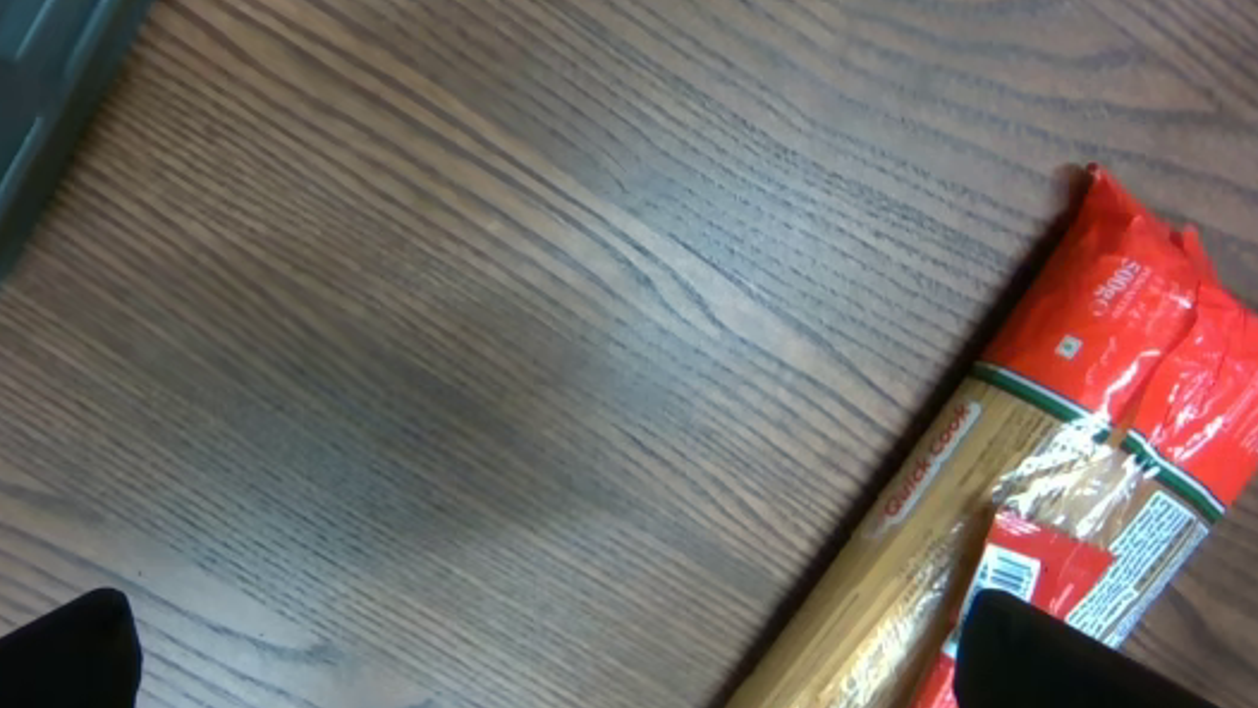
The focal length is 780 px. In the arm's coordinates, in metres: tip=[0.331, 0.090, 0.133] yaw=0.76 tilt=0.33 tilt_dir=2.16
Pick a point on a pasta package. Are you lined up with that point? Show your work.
Pasta package: pixel (1120, 405)
Going straight down, the gripper lands at: (507, 407)
Offset right in the picture: about 0.165 m
Offset up in the picture: about 0.007 m
Picture right, in the arm's axes = (cos(yaw), sin(yaw)) = (cos(0.76), sin(0.76)) = (0.725, 0.689)
Picture up, in the arm's axes = (-sin(yaw), cos(yaw)) = (-0.689, 0.725)
Move = offset right * picture right + offset up * picture up = 0.165 * (0.725, 0.689) + 0.007 * (-0.689, 0.725) = (0.115, 0.119) m
Goal = tip + move = (0.331, 0.090) + (0.115, 0.119) = (0.446, 0.209) m
Distance to move = sqrt(0.115^2 + 0.119^2) = 0.165 m
Lined up (within 0.02 m)? 0.165 >= 0.02, so no
